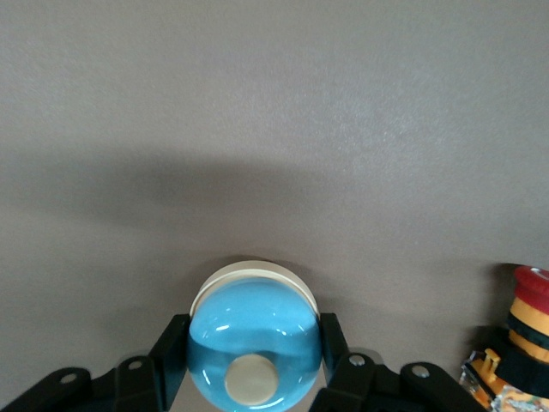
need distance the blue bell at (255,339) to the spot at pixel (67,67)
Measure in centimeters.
around 14.9 cm

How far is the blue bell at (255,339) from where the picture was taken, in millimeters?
around 125 mm

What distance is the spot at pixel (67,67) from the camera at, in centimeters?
around 15.4 cm

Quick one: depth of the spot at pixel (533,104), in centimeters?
around 15.8 cm

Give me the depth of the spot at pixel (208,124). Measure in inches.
around 6.2 in

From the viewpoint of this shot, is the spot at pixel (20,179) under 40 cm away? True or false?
true

